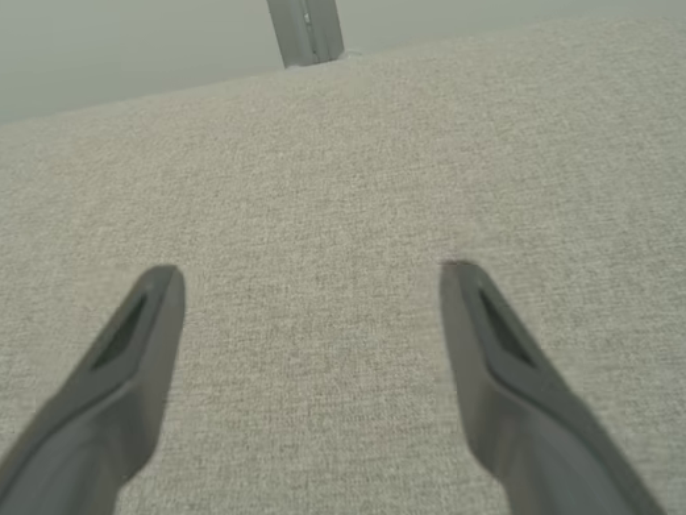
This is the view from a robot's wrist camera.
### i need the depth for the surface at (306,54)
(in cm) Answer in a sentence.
I'd estimate 75.5 cm.

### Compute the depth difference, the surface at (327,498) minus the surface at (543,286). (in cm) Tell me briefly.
Roughly -4.5 cm.

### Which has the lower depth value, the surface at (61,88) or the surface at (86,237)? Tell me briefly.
the surface at (86,237)

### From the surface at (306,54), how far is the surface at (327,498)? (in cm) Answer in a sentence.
It's about 64.4 cm.

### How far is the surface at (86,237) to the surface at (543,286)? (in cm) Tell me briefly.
About 20.6 cm, straight-line.

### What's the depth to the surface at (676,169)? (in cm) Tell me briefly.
27.3 cm from the camera.

